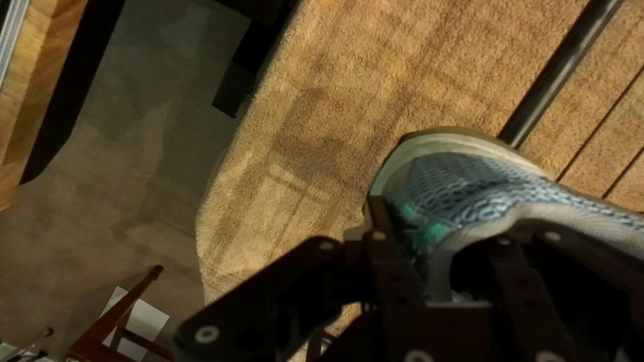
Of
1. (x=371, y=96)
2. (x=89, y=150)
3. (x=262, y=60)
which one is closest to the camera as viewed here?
(x=371, y=96)

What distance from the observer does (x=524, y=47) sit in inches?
12.75

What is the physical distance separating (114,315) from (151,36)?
0.944m

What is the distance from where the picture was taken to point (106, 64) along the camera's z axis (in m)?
1.270

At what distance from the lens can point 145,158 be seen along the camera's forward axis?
1371 mm

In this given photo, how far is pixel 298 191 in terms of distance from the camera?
387 millimetres

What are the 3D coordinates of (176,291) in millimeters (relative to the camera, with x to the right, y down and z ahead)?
(-626, 460, 1556)

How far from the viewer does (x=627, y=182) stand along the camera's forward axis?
0.350 meters

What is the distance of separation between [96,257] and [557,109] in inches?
67.64

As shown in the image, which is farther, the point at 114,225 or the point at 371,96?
the point at 114,225

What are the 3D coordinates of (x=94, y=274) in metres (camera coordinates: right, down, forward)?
(-0.978, 0.394, 1.572)

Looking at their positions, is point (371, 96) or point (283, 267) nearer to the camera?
point (283, 267)

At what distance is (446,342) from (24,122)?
374mm

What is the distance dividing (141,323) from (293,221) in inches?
60.59

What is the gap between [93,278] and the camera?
1.578 meters

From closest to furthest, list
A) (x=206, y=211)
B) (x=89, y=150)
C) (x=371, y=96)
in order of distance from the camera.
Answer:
1. (x=371, y=96)
2. (x=206, y=211)
3. (x=89, y=150)

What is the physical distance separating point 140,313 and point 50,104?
151.6cm

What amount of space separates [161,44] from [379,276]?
4.416ft

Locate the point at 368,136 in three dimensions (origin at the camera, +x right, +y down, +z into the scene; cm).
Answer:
(4.2, -4.5, 36.4)

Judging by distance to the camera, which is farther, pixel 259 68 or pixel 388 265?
pixel 259 68

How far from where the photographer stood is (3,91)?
0.291 metres

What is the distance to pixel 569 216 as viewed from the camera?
5.02 inches

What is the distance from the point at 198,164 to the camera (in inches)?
53.26
